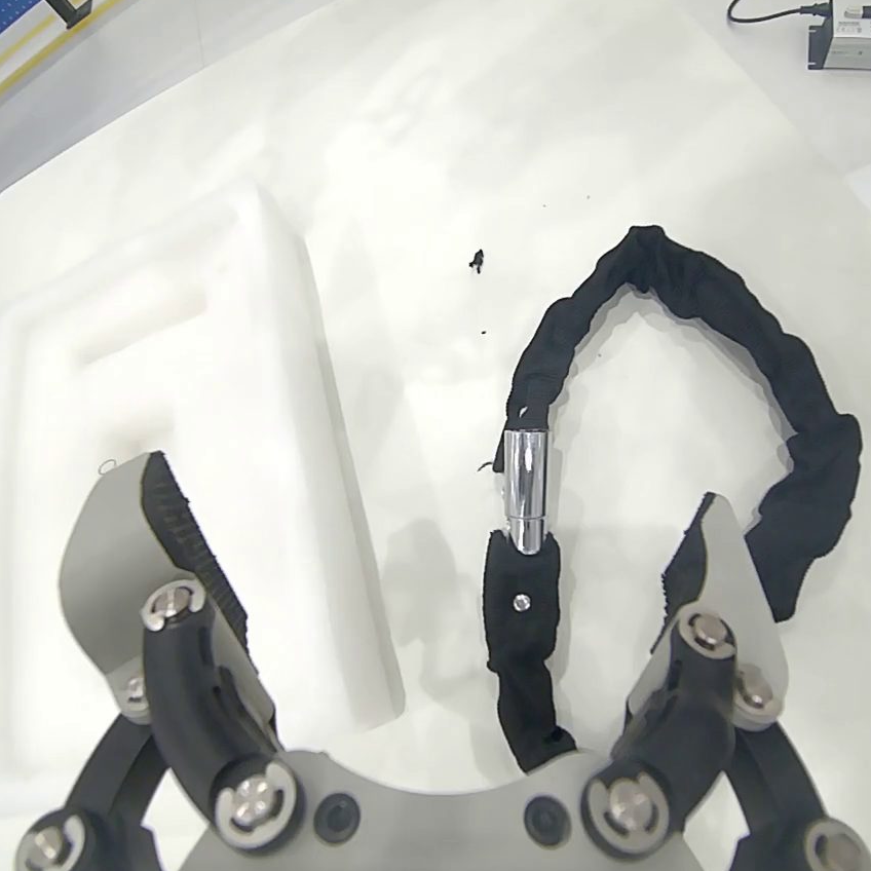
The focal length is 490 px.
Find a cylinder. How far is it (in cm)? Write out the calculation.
Location: (527, 488)
Edge pixels: (525, 429), (525, 555)
Apparent size = 555 − 429 = 126 px
Real size ≈ 4.9 cm
Depth = focal length × real size ÷ apparent size = 490 × 4.9 ÷ 126 = 19.1 cm
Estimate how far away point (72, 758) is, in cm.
20.6
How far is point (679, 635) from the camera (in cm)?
8.3
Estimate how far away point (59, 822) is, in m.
0.067
